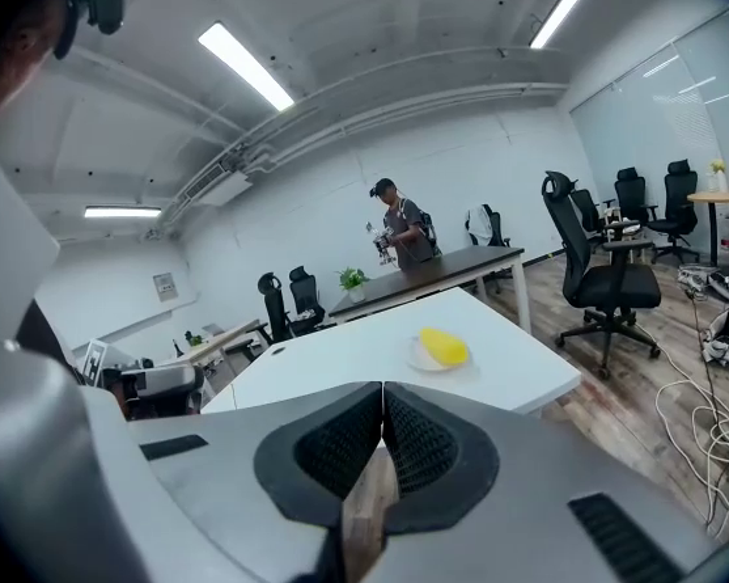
Need to know the nearer one: the spot at pixel (280, 153) or the cob at (445, 345). Answer: the cob at (445, 345)
Give the depth of the spot at pixel (535, 131) relative to the camera. (Unit: m) Answer: 2.0 metres
How far into the scene is the spot at pixel (460, 363), counting from the camera (m)? Answer: 0.3 metres
In three-dimensional space, how far apart are the spot at pixel (280, 153) and the cob at (445, 345) (m)? Answer: 3.3 metres
